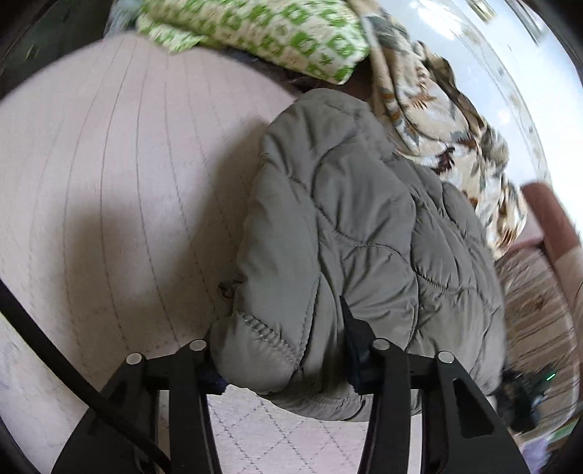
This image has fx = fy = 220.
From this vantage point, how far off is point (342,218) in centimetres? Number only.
12.8

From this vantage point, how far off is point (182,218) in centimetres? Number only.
16.1

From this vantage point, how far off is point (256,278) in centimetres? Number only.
9.0

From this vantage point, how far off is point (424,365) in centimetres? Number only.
6.4

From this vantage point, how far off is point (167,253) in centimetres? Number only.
14.3

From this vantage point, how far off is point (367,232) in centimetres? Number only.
13.1

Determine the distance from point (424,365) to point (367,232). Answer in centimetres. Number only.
8.5

